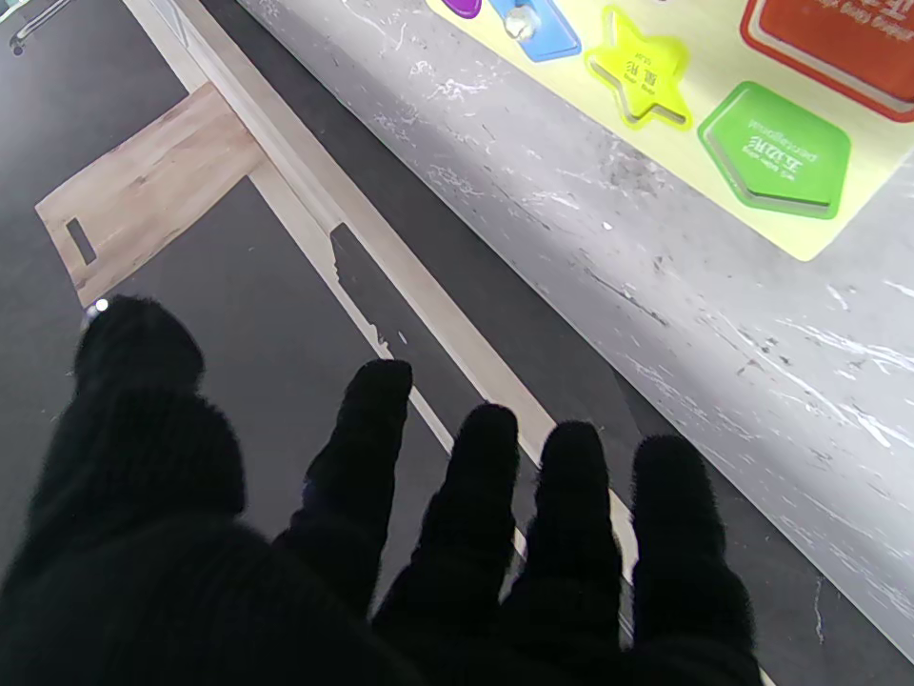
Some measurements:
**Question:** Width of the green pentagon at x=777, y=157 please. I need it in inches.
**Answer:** 1.8 inches

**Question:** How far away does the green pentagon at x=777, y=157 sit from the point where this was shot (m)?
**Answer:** 0.162 metres

